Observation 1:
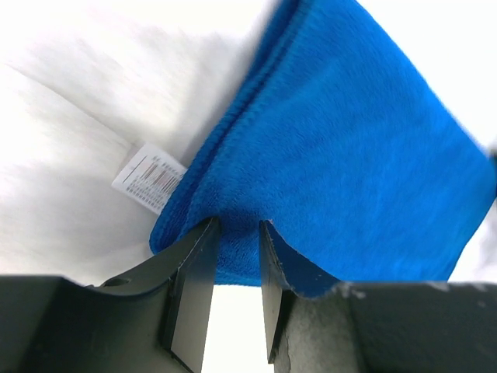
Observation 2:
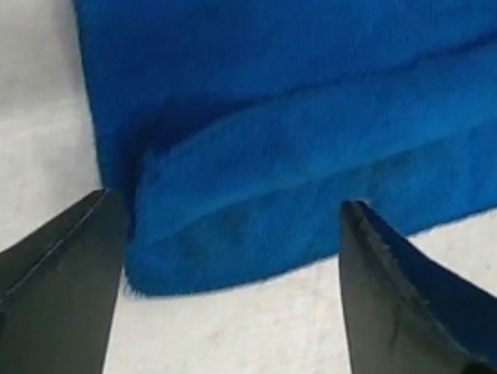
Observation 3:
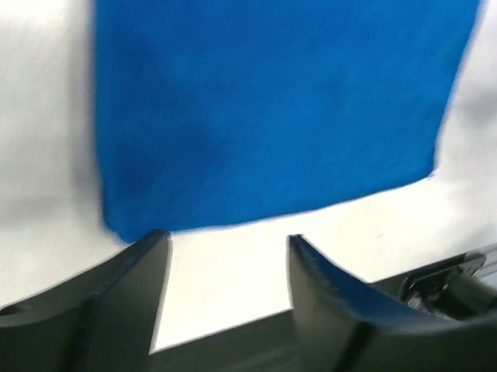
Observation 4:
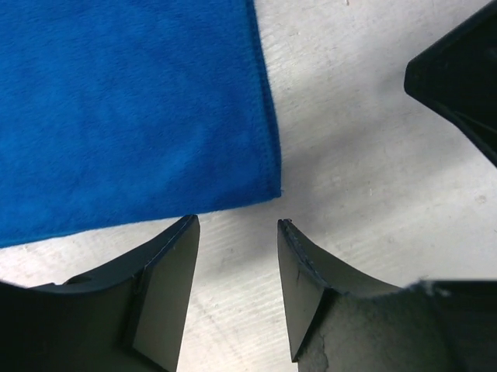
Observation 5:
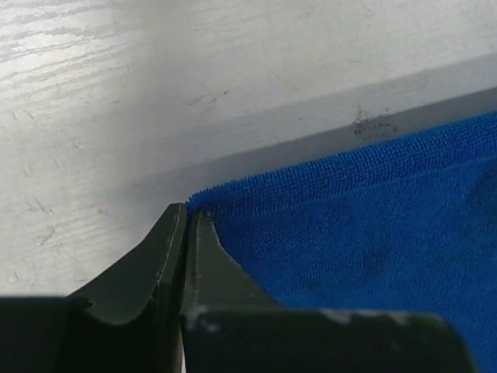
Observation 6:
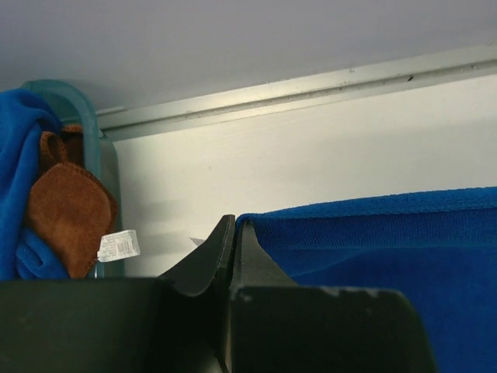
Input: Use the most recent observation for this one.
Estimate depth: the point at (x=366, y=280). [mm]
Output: 292 millimeters
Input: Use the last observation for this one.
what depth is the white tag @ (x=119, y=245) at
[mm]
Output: 273 millimeters
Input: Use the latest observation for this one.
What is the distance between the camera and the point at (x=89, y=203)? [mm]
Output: 282 millimeters
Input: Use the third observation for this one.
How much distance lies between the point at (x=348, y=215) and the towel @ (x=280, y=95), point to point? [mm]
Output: 141 millimeters
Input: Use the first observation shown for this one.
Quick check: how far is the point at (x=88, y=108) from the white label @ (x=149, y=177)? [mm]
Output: 35 millimeters
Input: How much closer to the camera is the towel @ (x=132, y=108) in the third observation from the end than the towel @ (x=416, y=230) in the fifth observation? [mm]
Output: 27 millimeters
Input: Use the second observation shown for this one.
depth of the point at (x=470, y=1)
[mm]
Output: 247 millimeters
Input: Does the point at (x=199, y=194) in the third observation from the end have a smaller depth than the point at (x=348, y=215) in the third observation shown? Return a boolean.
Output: True
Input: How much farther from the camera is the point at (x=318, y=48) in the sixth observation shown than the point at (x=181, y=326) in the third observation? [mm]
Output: 62 millimeters
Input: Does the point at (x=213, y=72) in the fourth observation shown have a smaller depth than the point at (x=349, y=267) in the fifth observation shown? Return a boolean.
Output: True
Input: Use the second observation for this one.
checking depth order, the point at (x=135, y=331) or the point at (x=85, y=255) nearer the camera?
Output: The point at (x=85, y=255)
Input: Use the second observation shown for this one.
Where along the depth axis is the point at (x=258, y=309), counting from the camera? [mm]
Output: 273 millimeters
